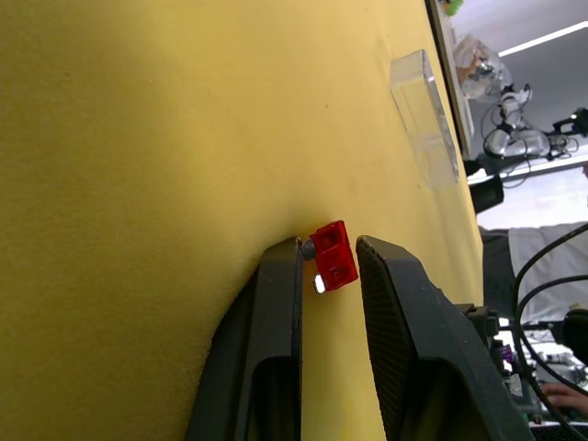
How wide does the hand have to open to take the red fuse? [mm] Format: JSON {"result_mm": 10}
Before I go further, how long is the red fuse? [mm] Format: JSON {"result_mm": 17}
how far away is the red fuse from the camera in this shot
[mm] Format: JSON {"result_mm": 98}
